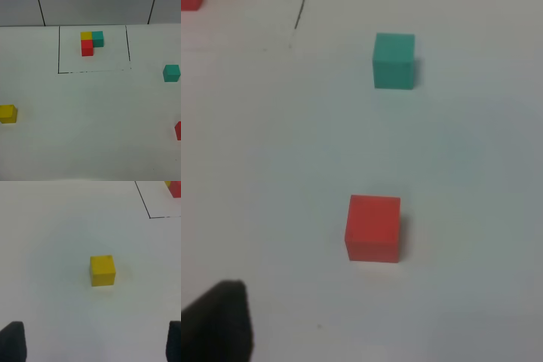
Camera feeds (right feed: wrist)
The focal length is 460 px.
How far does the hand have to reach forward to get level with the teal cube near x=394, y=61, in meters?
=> Projected onto the approach axis, the distance from the fingertips to the teal cube near x=394, y=61 comes to 0.369 m.
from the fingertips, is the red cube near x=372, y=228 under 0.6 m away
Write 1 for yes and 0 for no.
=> 1
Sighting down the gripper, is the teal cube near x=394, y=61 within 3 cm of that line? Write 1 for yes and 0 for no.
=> 1
